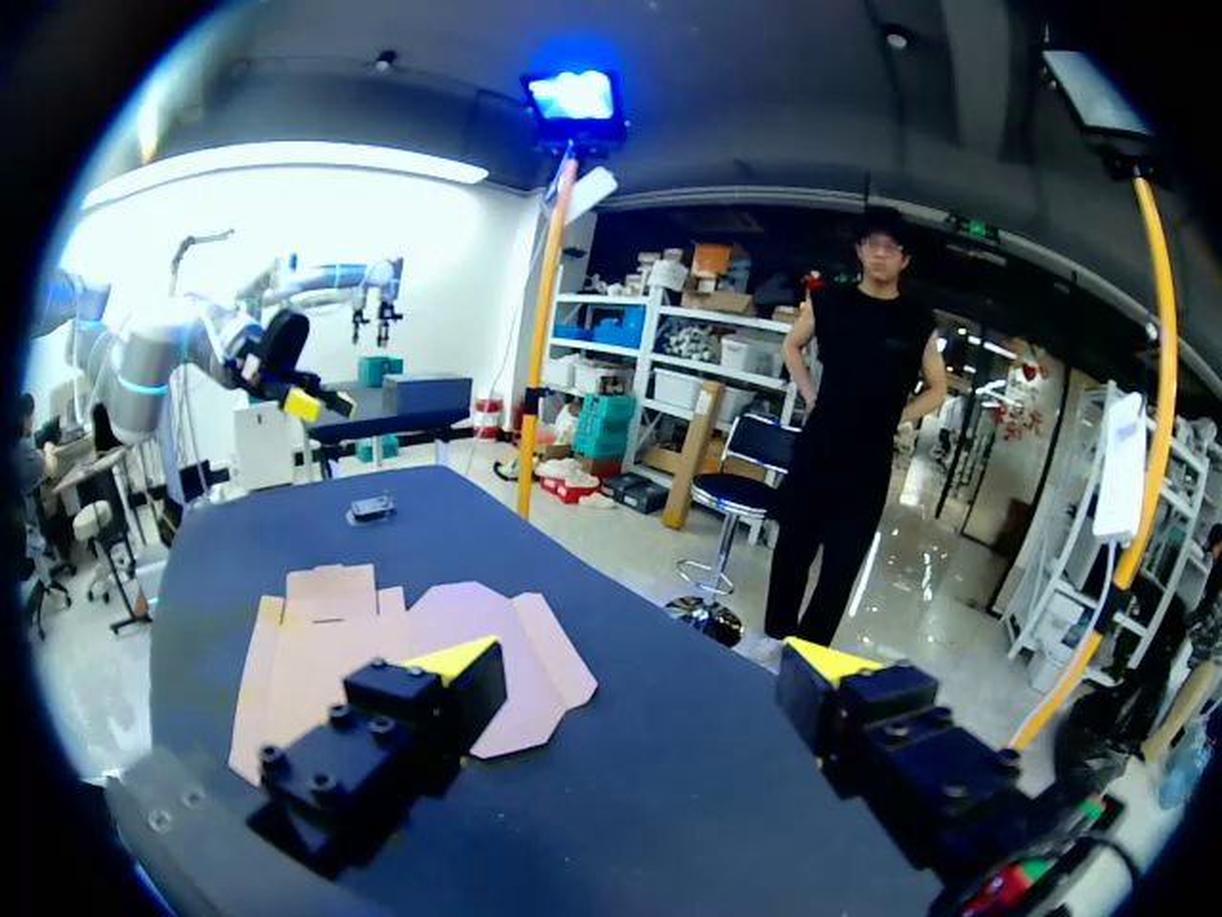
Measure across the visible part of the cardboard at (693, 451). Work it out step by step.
Actual span ≈ 96.2 cm
Edges: (671, 525), (715, 381)
Span in pixels = √((715 − 671)² + (525 − 381)²) = 151 px
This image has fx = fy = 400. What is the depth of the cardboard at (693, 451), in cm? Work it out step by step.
Depth = focal length × actual span / span in pixels = 400 × 96.2 / 151 = 254.8 cm
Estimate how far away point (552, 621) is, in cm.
47.0
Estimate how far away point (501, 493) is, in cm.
259.9
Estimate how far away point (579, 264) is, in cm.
344.4
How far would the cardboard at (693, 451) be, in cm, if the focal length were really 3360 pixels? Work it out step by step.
Depth = focal length × actual span / span in pixels = 3360 × 96.2 / 151 = 2140.6 cm
